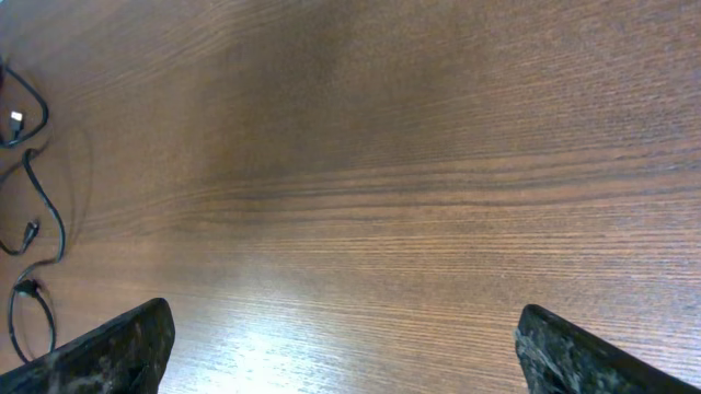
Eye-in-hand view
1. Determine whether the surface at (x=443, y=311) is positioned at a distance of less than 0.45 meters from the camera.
yes
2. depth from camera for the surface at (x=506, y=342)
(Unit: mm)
The depth is 209 millimeters.
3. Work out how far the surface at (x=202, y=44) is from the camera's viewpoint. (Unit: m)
About 0.351 meters.
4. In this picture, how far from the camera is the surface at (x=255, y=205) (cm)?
Estimated at 31.1 centimeters.
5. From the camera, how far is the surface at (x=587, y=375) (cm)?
7.0 centimeters, roughly.
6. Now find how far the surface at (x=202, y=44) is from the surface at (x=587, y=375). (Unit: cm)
roughly 38.9 centimeters
